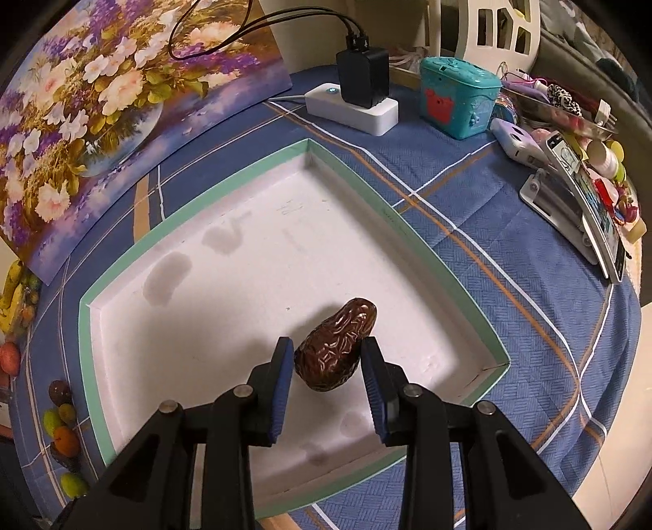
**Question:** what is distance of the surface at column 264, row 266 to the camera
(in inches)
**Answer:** ~7.2 in

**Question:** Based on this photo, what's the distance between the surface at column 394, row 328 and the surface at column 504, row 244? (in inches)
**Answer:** ~4.6 in

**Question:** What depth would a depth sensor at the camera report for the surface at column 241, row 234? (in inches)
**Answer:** ~7.8 in

